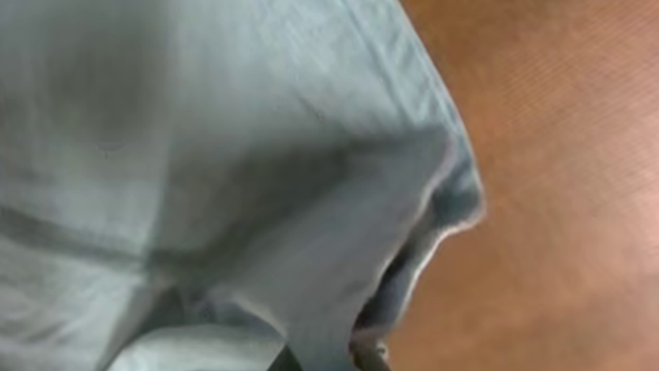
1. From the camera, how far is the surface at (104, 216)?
275 mm.
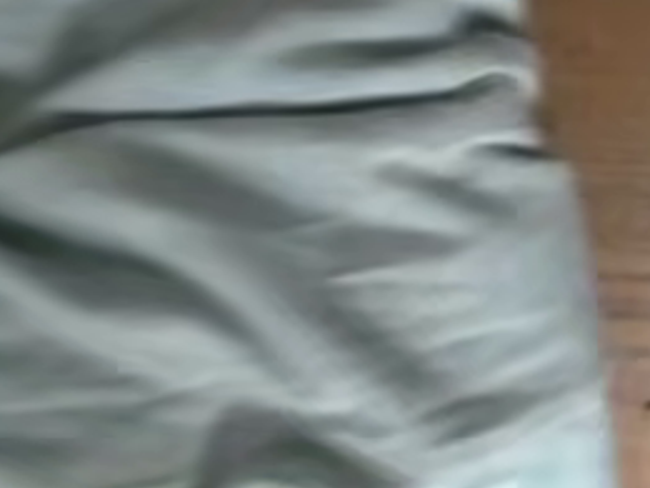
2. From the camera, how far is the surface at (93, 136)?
201 mm.
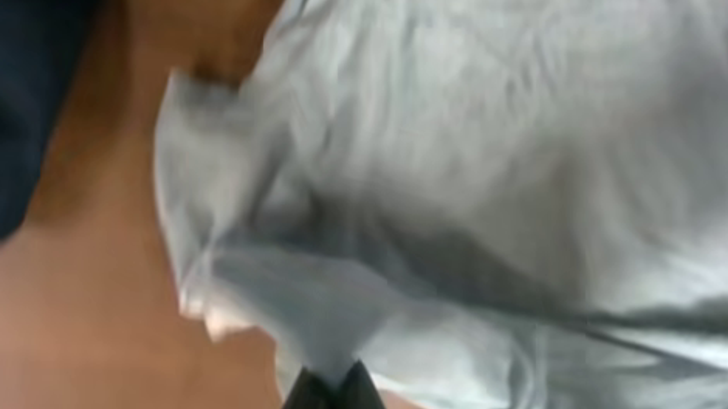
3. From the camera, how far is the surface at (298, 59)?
266 mm.
